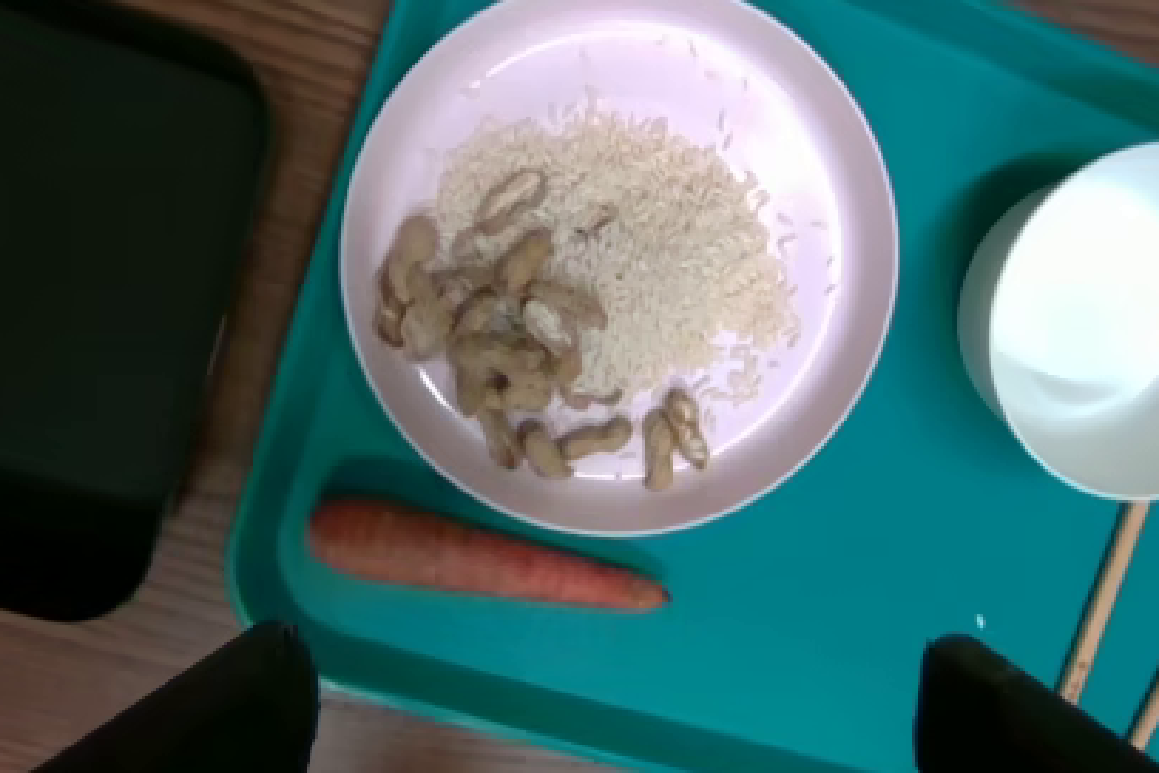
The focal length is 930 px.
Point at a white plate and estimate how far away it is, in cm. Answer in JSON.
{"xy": [637, 44], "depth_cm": 30.8}
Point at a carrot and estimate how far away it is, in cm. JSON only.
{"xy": [393, 544], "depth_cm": 30.7}
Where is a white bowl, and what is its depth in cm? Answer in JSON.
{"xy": [1137, 308], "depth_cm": 34.8}
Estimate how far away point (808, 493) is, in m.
0.347
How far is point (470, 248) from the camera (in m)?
0.308
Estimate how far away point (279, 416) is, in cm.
30.5
